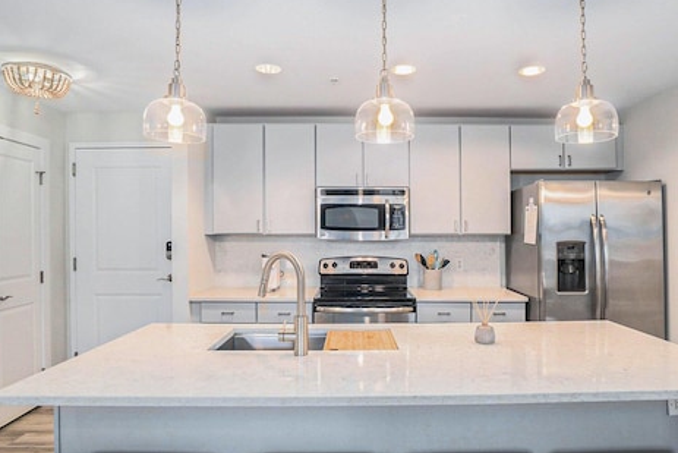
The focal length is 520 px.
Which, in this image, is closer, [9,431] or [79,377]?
[79,377]

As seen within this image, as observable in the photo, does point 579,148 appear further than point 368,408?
Yes

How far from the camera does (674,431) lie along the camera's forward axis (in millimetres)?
1649

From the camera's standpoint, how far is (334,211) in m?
3.90

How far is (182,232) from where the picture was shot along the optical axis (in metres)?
3.73

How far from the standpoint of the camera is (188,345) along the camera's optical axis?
6.73ft

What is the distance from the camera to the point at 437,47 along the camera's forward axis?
269cm

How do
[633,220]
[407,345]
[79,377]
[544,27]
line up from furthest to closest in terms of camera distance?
[633,220] → [544,27] → [407,345] → [79,377]

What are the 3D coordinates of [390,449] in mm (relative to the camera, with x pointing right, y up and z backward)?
(169, -727, -1689)

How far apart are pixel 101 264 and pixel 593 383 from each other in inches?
150

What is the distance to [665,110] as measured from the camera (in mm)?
3371

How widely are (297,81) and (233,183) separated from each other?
105 centimetres

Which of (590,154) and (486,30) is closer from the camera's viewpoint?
(486,30)

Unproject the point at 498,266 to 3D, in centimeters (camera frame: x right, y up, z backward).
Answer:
(131, -32, -419)

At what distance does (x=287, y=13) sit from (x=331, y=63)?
66 cm

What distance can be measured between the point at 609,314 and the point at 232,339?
248 centimetres

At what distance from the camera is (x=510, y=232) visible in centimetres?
391

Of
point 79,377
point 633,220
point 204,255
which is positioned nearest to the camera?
point 79,377

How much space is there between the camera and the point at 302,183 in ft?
13.0

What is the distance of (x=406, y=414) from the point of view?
169 centimetres

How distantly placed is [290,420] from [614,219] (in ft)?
8.73

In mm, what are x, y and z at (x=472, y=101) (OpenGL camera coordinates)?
(960, 894, -3713)

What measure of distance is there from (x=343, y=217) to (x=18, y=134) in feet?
7.58
